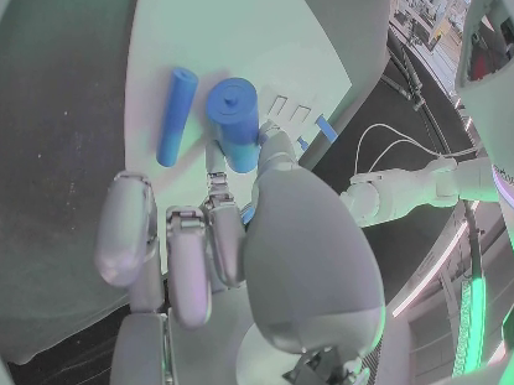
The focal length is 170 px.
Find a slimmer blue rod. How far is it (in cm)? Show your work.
Position in the image: (176, 114)
Edge pixels: (167, 165), (186, 69)
Span in pixels = √((186 − 167)² + (165 − 69)²) = 98 px
Actual span ≈ 4.9 cm
Distance = focal length × actual span / span in pixels = 170 × 4.9 / 98 = 8.5 cm
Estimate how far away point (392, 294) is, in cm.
86.3
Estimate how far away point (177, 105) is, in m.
0.08
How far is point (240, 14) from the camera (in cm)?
7.7
